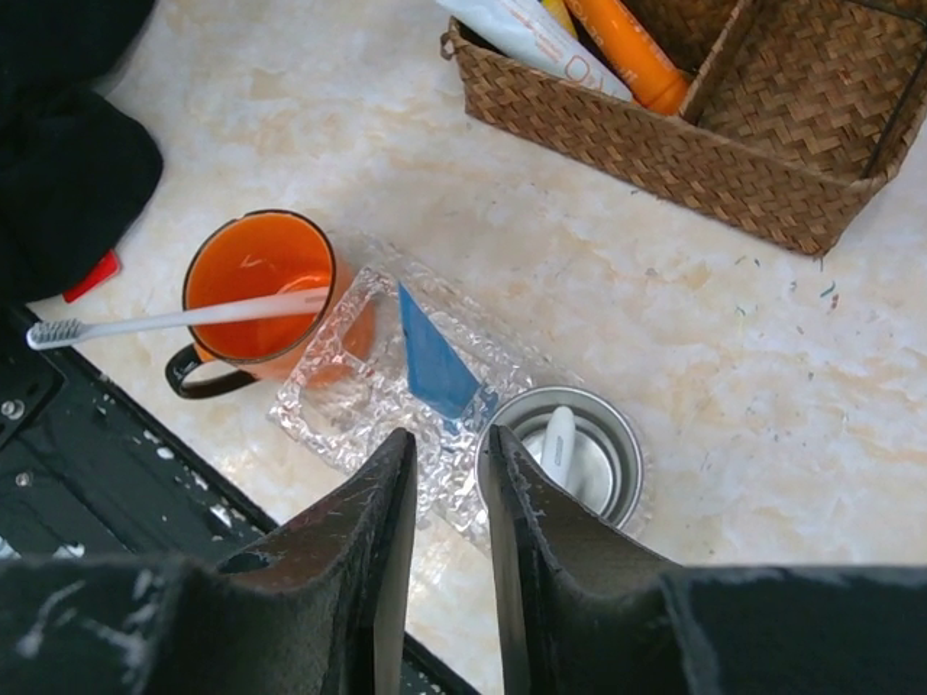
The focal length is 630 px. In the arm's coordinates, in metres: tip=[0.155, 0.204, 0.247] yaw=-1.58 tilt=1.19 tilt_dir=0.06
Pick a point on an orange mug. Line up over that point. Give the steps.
Orange mug: at (265, 257)
Where the gripper would land: (519, 507)
Error right in the picture ≈ -0.147 m
Error up in the picture ≈ 0.146 m
Picture right, in the arm's axes = (cos(yaw), sin(yaw)) = (cos(-1.58), sin(-1.58)) = (-0.009, -1.000)
Picture up, in the arm's axes = (-sin(yaw), cos(yaw)) = (1.000, -0.009)
Move = error right × picture right + error up × picture up = -0.147 × (-0.009, -1.000) + 0.146 × (1.000, -0.009) = (0.147, 0.146) m
New position = tip + move = (0.155, 0.204) + (0.147, 0.146) = (0.302, 0.350) m
Length of the move = √(0.147² + 0.146²) = 0.207 m
Already lined up (within 0.02 m)? 0.207 ≥ 0.02, so no
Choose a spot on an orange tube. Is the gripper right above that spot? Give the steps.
Orange tube: at (649, 73)
Where the gripper would land: (519, 507)
Error right in the picture ≈ 0.091 m
Error up in the picture ≈ 0.258 m
Picture right, in the arm's axes = (cos(yaw), sin(yaw)) = (cos(-1.58), sin(-1.58)) = (-0.009, -1.000)
Picture up, in the arm's axes = (-sin(yaw), cos(yaw)) = (1.000, -0.009)
Move = error right × picture right + error up × picture up = 0.091 × (-0.009, -1.000) + 0.258 × (1.000, -0.009) = (0.257, -0.093) m
New position = tip + move = (0.155, 0.204) + (0.257, -0.093) = (0.412, 0.111) m
Length of the move = √(0.257² + (-0.093)²) = 0.273 m
Lined up (within 0.02 m)? 0.273 ≥ 0.02, so no
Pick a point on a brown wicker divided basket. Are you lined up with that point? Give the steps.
Brown wicker divided basket: at (827, 123)
Where the gripper would land: (519, 507)
Error right in the picture ≈ 0.206 m
Error up in the picture ≈ 0.239 m
Picture right, in the arm's axes = (cos(yaw), sin(yaw)) = (cos(-1.58), sin(-1.58)) = (-0.009, -1.000)
Picture up, in the arm's axes = (-sin(yaw), cos(yaw)) = (1.000, -0.009)
Move = error right × picture right + error up × picture up = 0.206 × (-0.009, -1.000) + 0.239 × (1.000, -0.009) = (0.237, -0.208) m
New position = tip + move = (0.155, 0.204) + (0.237, -0.208) = (0.392, -0.004) m
Length of the move = √(0.237² + (-0.208)²) = 0.315 m
Lined up (within 0.02 m)? 0.315 ≥ 0.02, so no
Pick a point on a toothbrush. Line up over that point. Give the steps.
Toothbrush: at (51, 333)
Where the gripper would land: (519, 507)
Error right in the picture ≈ -0.202 m
Error up in the picture ≈ 0.068 m
Picture right, in the arm's axes = (cos(yaw), sin(yaw)) = (cos(-1.58), sin(-1.58)) = (-0.009, -1.000)
Picture up, in the arm's axes = (-sin(yaw), cos(yaw)) = (1.000, -0.009)
Move = error right × picture right + error up × picture up = -0.202 × (-0.009, -1.000) + 0.068 × (1.000, -0.009) = (0.070, 0.201) m
New position = tip + move = (0.155, 0.204) + (0.070, 0.201) = (0.225, 0.405) m
Length of the move = √(0.070² + 0.201²) = 0.213 m
Already lined up (within 0.02 m)? 0.213 ≥ 0.02, so no
